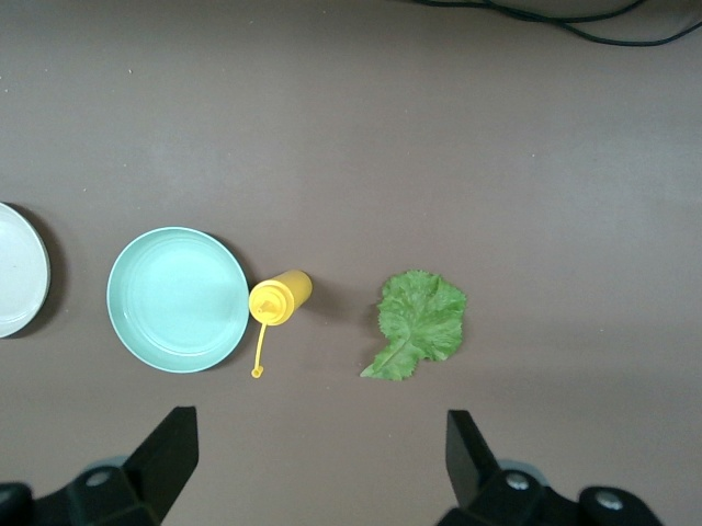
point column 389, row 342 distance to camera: 571mm
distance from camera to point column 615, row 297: 546mm
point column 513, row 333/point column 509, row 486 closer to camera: point column 509, row 486
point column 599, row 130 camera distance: 529mm
